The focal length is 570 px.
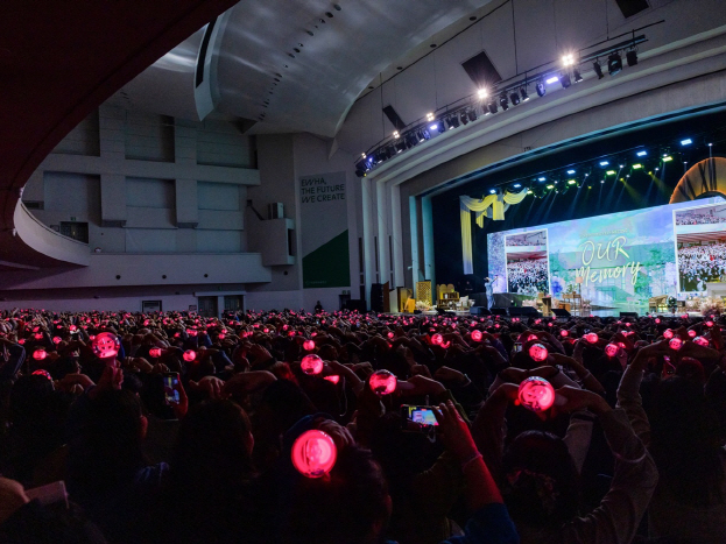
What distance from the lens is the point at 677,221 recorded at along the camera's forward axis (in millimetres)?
19589

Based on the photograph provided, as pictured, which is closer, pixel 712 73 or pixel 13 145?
pixel 13 145

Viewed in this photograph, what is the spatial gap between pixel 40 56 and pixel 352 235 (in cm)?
2560

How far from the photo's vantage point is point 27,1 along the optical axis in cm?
299

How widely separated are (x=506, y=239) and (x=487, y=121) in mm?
7225

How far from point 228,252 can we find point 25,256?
1369cm

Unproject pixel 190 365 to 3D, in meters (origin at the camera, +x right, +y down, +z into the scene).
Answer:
(-1.60, 0.87, 5.23)

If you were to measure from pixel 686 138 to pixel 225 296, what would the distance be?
23262mm

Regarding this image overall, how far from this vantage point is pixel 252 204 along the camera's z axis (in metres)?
32.7

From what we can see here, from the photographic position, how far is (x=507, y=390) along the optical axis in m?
2.05

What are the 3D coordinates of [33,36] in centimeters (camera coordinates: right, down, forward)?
(-203, -145, 344)

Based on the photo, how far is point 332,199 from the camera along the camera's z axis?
30.3 m

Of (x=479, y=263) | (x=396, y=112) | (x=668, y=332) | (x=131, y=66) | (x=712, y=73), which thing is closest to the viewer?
(x=131, y=66)

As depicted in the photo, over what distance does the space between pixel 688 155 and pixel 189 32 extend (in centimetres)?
1940

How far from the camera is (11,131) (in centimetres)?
530

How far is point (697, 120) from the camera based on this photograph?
17.4m

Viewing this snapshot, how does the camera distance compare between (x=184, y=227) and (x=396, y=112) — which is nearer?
(x=396, y=112)

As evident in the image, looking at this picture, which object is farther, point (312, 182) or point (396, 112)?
point (312, 182)

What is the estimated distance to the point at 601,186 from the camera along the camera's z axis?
22.3 metres

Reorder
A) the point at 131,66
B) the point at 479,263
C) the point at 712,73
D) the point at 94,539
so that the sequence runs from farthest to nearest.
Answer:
the point at 479,263 → the point at 712,73 → the point at 131,66 → the point at 94,539

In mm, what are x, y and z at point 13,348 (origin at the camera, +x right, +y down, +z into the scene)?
(-2792, 615, 4451)

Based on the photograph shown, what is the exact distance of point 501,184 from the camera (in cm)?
2424

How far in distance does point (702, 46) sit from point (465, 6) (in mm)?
5943
